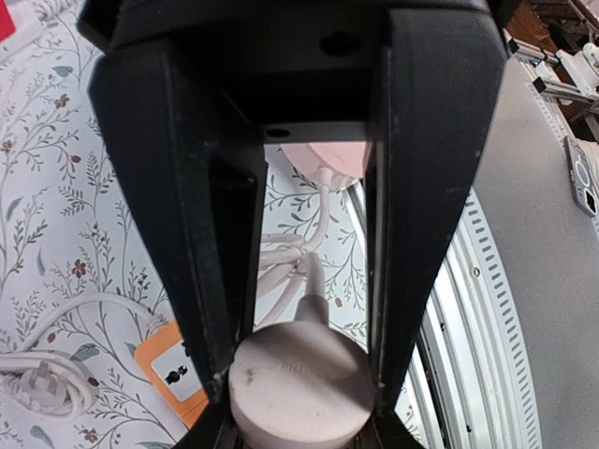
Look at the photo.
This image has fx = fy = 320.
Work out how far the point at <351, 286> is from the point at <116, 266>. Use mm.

195 mm.

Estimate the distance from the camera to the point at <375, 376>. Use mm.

60 mm.

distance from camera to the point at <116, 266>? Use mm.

224 mm.

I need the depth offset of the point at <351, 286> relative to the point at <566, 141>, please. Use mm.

-195 mm.

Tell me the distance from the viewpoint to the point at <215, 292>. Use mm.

63 mm.

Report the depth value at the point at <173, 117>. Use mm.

47 mm.

